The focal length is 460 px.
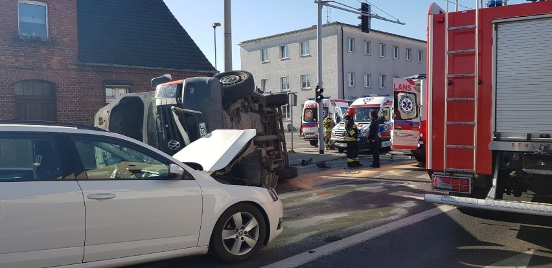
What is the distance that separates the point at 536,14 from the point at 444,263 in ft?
10.00

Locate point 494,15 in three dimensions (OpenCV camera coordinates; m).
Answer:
(2.67, -1.45, 5.61)

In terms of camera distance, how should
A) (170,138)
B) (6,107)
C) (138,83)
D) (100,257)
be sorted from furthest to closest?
(138,83) → (6,107) → (170,138) → (100,257)

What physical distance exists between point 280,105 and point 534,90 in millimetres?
5899

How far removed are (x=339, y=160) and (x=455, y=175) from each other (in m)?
10.3

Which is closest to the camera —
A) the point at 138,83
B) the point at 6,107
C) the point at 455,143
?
the point at 455,143

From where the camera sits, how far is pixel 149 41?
16.4 m

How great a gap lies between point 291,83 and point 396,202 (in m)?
34.3

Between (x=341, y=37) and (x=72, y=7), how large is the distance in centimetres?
2743

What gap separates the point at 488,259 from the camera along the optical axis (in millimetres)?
5082

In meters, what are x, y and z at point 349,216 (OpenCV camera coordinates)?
(1.15, 1.29, 7.16)

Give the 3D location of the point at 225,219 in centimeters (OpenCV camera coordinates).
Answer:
(-53, 89, 483)

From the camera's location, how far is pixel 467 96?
5.79 metres

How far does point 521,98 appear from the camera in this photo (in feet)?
18.0

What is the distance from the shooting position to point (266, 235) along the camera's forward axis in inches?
205

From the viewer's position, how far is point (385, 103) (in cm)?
2062

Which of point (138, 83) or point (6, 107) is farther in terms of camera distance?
point (138, 83)

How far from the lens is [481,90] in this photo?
569 centimetres

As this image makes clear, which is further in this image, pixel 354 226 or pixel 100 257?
pixel 354 226

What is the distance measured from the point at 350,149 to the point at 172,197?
31.7 ft

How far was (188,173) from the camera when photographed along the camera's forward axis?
15.3ft

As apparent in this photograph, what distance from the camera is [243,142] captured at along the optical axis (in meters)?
5.45

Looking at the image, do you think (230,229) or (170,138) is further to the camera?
(170,138)
